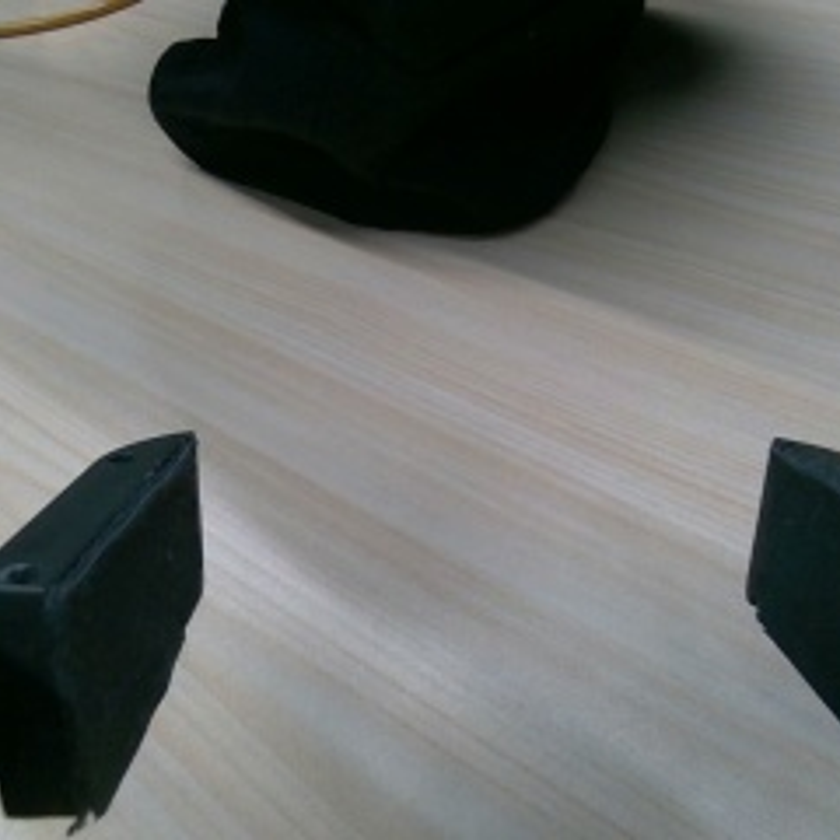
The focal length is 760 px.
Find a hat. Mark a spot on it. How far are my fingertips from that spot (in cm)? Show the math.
Where the fingertips would meet: at (461, 464), depth ≈ 11.2 cm
Hat: at (407, 106), depth ≈ 19.9 cm
Forward = object depth − fingertip depth = 19.9 − 11.2 = 8.7 cm
Right of the fingertips ≈ -0.7 cm
Down from the fingertips ≈ -8.8 cm
Total distance = √(forward² + right² + down²) = √(8.7² + (-0.7)² + (-8.8)²) = 12.4 cm
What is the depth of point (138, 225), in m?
0.24
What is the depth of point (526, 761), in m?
0.12
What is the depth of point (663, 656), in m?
0.14
